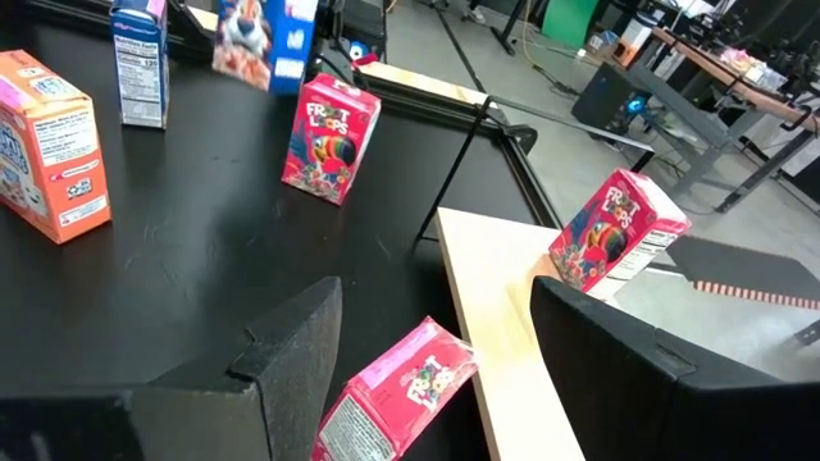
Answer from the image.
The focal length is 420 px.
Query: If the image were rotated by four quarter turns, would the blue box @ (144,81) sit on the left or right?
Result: left
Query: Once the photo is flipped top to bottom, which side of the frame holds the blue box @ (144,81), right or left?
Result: left
